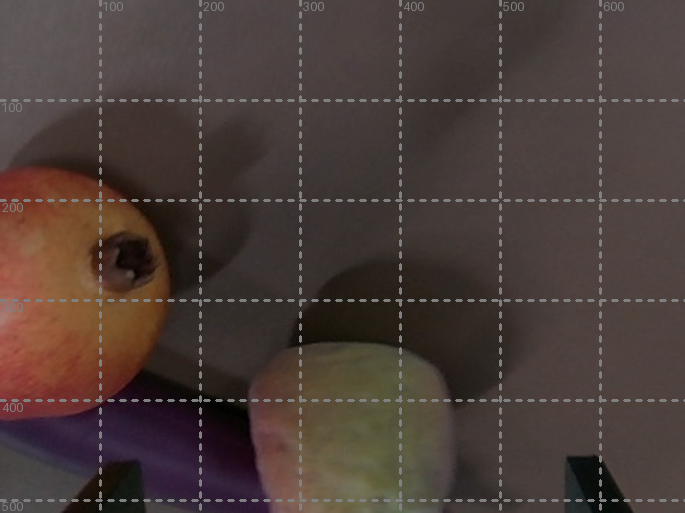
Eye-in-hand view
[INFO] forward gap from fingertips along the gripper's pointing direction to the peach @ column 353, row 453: 5.8 cm
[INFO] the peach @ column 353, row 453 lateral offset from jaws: left by 0.4 cm
